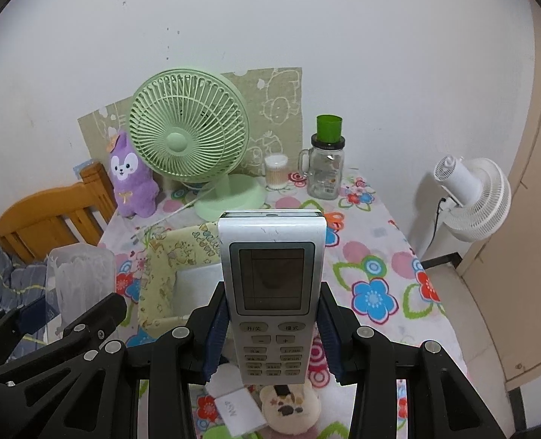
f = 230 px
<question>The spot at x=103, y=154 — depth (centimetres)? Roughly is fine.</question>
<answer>51 centimetres</answer>
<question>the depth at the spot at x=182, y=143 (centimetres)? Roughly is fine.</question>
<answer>32 centimetres</answer>
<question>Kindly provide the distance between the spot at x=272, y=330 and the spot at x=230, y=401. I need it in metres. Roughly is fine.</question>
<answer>0.20 metres</answer>
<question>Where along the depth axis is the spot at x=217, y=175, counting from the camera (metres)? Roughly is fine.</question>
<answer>0.41 metres</answer>
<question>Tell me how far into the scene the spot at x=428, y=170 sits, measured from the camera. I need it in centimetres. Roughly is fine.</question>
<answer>67 centimetres</answer>
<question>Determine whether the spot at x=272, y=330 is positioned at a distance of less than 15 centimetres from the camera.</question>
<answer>Yes</answer>
